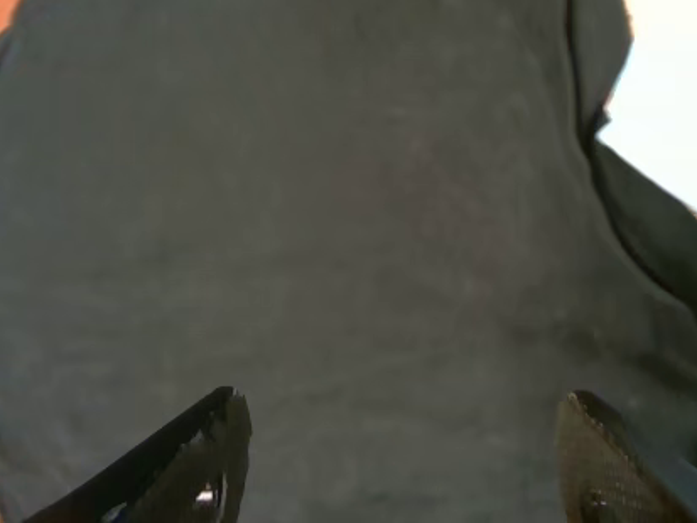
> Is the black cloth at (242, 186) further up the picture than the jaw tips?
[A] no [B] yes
B
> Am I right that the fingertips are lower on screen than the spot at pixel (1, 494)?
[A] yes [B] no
B
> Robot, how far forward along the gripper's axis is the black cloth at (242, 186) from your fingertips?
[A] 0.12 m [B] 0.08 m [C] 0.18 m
C
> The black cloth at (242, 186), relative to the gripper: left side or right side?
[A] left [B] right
A
